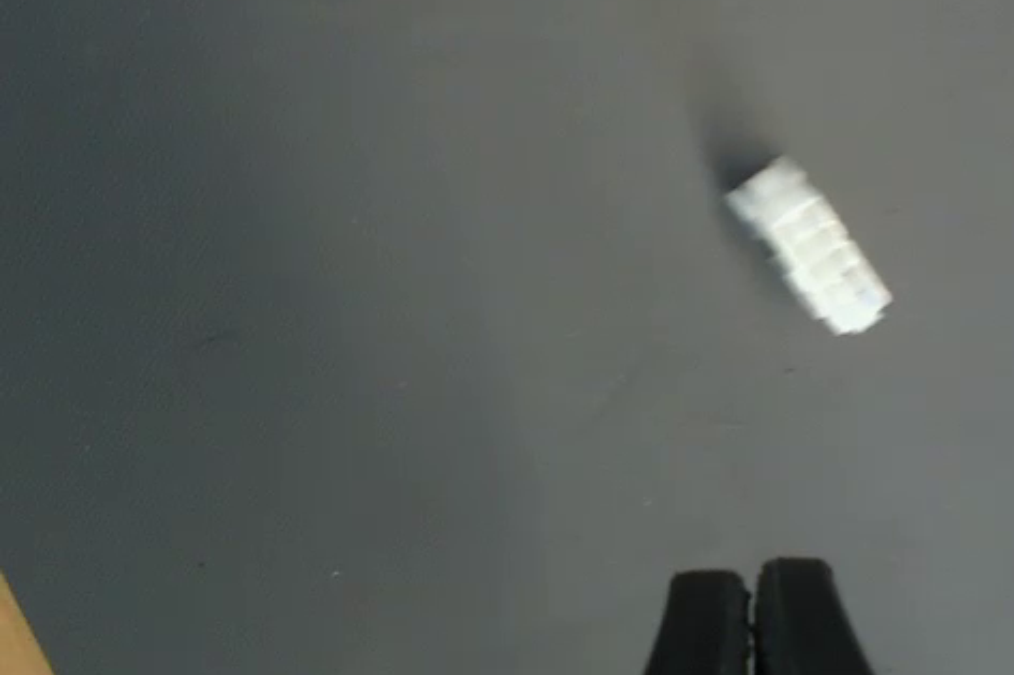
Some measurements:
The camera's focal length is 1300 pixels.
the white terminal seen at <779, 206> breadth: 1.2 cm
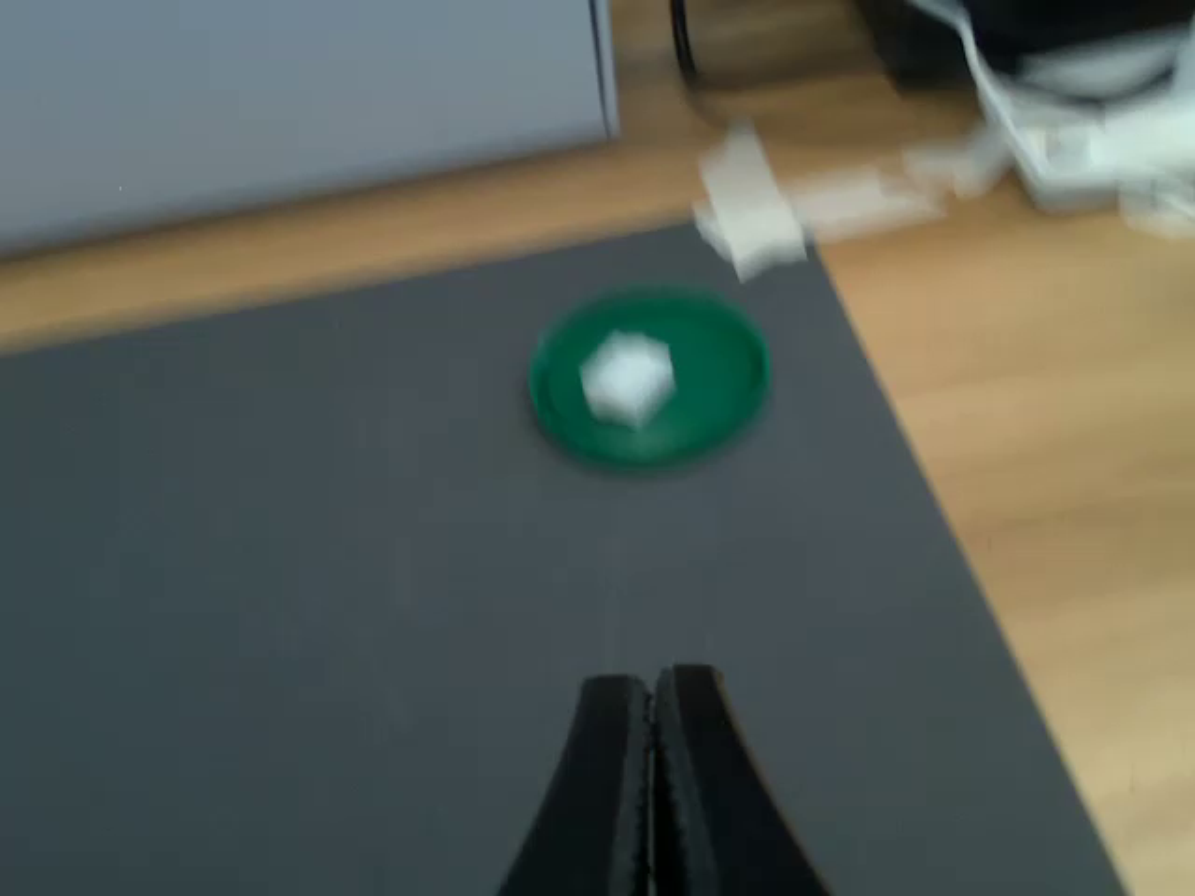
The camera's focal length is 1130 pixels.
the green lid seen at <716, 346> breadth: 9.1 cm
